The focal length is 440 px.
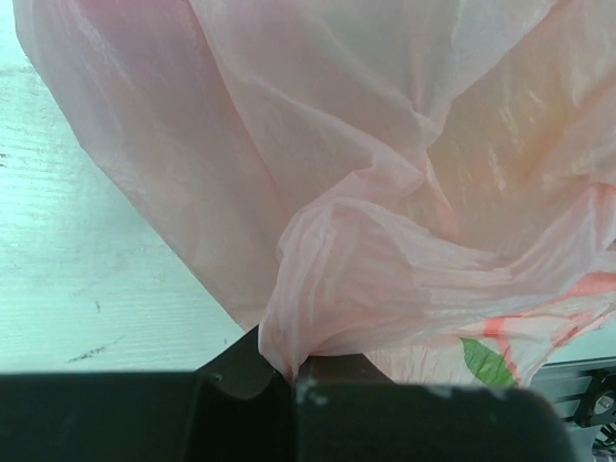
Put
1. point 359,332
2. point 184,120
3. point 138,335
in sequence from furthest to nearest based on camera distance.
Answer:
point 138,335, point 184,120, point 359,332

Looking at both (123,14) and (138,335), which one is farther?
(138,335)

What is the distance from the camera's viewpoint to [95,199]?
7.97 inches

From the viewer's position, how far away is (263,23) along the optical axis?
18.2 centimetres

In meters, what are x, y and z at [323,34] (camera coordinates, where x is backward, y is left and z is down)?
(-0.184, -0.007, -0.082)

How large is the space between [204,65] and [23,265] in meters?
0.124

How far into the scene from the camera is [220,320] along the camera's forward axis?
24.9 centimetres

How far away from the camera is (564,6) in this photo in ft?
0.624

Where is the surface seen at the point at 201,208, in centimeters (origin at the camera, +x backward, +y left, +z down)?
(-20.7, 5.0, -1.0)

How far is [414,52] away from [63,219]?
0.175m

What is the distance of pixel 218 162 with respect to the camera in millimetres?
203

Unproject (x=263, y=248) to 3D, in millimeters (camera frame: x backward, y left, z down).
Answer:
(-209, 21, 9)

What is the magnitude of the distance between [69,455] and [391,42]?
0.194 metres

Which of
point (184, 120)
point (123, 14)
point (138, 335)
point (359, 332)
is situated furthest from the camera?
point (138, 335)

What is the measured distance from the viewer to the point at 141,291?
8.91 inches

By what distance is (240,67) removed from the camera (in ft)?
0.611

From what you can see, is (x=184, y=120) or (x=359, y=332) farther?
(x=184, y=120)

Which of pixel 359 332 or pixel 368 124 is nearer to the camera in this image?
pixel 359 332

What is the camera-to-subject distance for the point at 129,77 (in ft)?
0.604

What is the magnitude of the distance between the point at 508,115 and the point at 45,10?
0.647ft

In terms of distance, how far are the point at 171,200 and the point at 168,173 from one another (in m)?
0.012

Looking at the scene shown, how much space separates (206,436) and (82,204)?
0.192 m

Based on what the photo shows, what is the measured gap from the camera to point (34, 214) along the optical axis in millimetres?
196
